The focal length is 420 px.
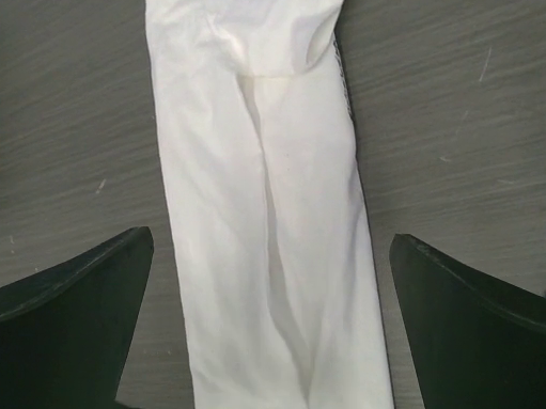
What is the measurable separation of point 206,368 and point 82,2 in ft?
1.583

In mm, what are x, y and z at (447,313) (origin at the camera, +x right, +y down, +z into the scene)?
(42, 26, 102)

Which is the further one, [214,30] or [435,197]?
[214,30]

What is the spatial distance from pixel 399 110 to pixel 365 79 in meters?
0.042

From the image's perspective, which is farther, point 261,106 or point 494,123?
point 261,106

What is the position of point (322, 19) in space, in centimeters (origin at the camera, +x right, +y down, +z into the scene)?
(4.4, -16.5, 36.7)

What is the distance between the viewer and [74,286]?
95mm

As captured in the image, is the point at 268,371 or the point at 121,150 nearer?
the point at 268,371

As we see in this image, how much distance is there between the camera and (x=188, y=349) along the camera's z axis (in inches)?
17.61

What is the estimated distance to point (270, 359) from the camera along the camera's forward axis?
405 millimetres

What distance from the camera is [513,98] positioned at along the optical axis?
1.044ft

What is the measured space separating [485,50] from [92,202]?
45.3cm

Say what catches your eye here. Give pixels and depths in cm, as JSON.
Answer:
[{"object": "white strip", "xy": [264, 202], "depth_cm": 38.5}]

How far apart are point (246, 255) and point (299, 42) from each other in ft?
0.679

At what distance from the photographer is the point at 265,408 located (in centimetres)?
40.6

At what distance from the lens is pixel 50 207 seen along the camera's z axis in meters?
0.551

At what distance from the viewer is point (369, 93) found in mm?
369

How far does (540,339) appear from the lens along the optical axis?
2.60 inches
